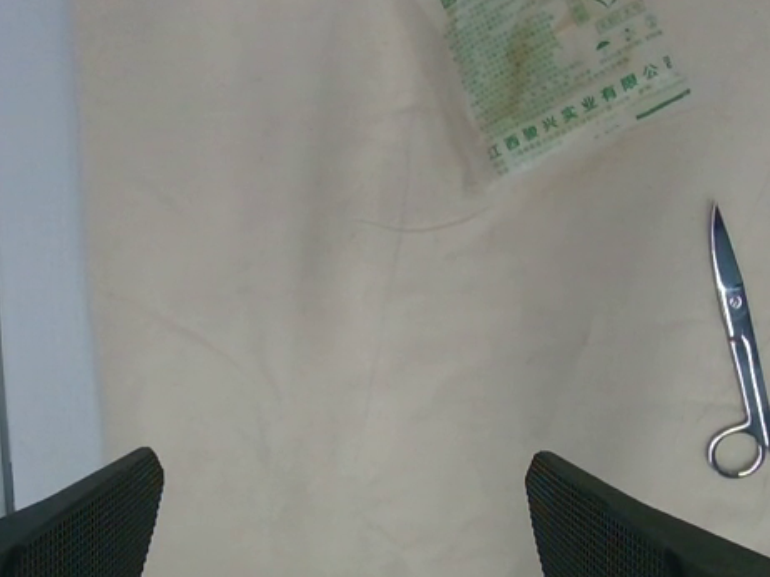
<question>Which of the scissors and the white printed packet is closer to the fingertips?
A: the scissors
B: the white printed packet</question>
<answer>B</answer>
